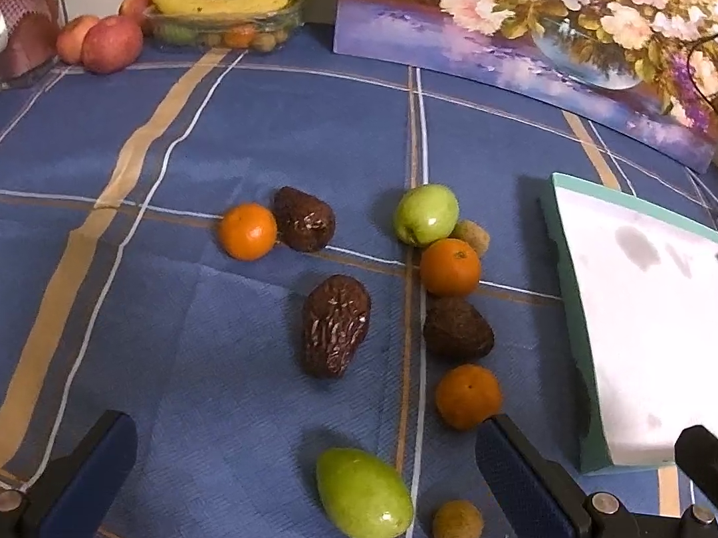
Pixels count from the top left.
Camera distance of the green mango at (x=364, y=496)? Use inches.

6.1

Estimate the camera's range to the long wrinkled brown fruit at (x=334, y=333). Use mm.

206

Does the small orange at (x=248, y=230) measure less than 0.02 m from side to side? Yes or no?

No

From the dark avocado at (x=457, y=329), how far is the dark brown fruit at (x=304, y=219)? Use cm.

10.9

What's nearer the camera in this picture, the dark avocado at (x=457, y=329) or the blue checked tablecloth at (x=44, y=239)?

dark avocado

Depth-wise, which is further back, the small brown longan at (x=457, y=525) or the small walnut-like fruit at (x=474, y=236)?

small walnut-like fruit

